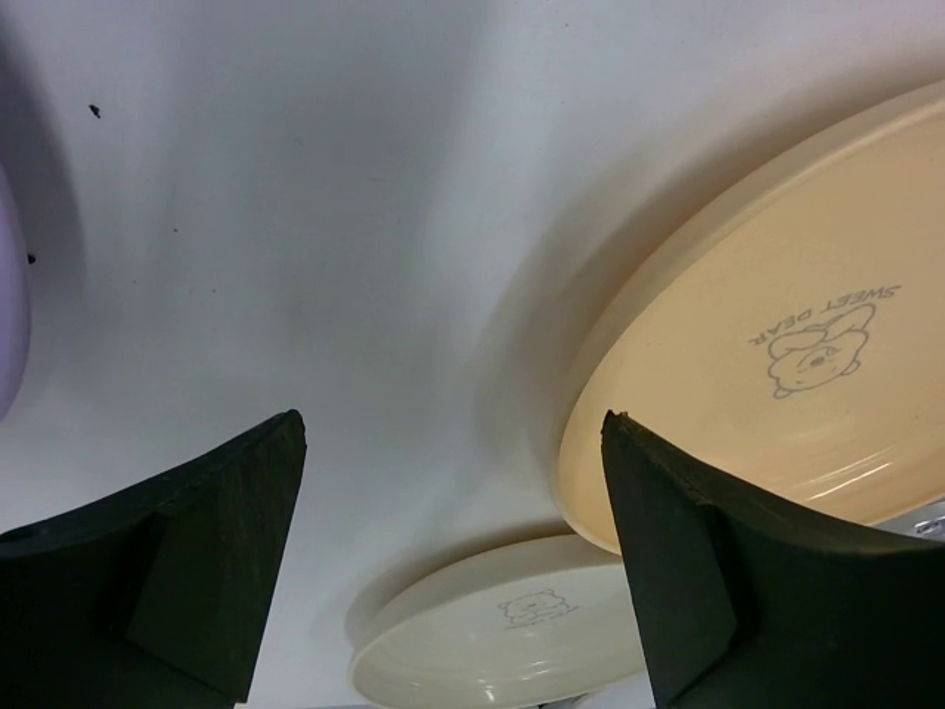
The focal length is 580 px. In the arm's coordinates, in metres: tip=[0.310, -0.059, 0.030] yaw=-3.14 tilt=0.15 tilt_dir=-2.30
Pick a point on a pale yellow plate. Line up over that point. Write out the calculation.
Pale yellow plate: pixel (778, 331)
Going straight down, the gripper lands at: (445, 355)
Gap right in the picture ≈ 0.104 m
Gap up in the picture ≈ -0.003 m
Picture right, in the arm's axes = (cos(yaw), sin(yaw)) = (cos(-3.14), sin(-3.14)) = (-1.000, -0.002)
Picture up, in the arm's axes = (-sin(yaw), cos(yaw)) = (0.002, -1.000)
Move = gap right × picture right + gap up × picture up = 0.104 × (-1.000, -0.002) + (-0.003) × (0.002, -1.000) = (-0.104, 0.003) m
Target = tip + move = (0.310, -0.059) + (-0.104, 0.003) = (0.206, -0.056) m
Distance to move = √((-0.104)² + 0.003²) = 0.104 m
Already lined up (within 0.02 m)? 0.104 ≥ 0.02, so no
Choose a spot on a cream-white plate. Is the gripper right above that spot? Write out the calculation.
Cream-white plate: pixel (523, 624)
Going straight down, the gripper lands at: (445, 355)
Gap right in the picture ≈ 0.035 m
Gap up in the picture ≈ -0.213 m
Picture right, in the arm's axes = (cos(yaw), sin(yaw)) = (cos(-3.14), sin(-3.14)) = (-1.000, -0.002)
Picture up, in the arm's axes = (-sin(yaw), cos(yaw)) = (0.002, -1.000)
Move = gap right × picture right + gap up × picture up = 0.035 × (-1.000, -0.002) + (-0.213) × (0.002, -1.000) = (-0.035, 0.213) m
Target = tip + move = (0.310, -0.059) + (-0.035, 0.213) = (0.275, 0.154) m
Distance to move = √((-0.035)² + 0.213²) = 0.216 m
Lined up (within 0.02 m)? 0.216 ≥ 0.02, so no
